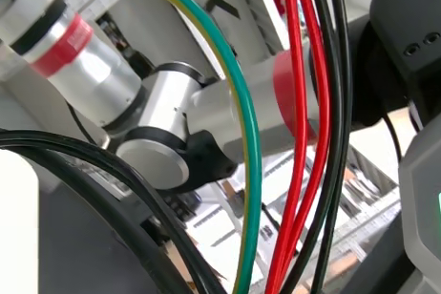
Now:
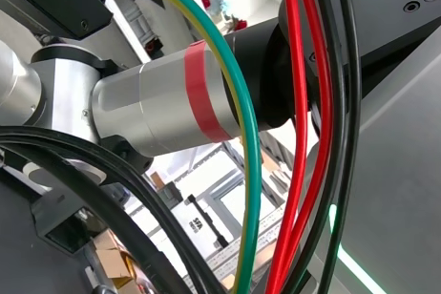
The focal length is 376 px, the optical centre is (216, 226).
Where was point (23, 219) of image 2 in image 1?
[103, 222]
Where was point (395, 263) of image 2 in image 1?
out of view
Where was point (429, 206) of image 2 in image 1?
out of view
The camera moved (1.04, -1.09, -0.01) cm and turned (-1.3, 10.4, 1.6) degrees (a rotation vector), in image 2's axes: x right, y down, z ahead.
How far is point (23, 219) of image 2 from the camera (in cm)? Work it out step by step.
In image 1: (103, 222)
Lens distortion: small
Without the rotation = (103, 222) rotated by (1.3, -10.4, -1.6) degrees = (23, 217)
Disparity in y = 217 - 219 = -2 px, too small to triangulate
Estimated depth: about 245.6 cm
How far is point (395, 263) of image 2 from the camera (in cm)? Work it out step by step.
In image 1: out of view, so can't triangulate
Estimated depth: about 15.0 cm
